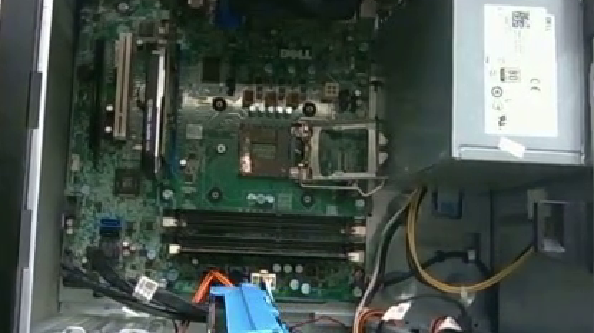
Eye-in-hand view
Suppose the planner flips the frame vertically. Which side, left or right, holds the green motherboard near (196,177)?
Left.

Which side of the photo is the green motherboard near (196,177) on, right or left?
Left.

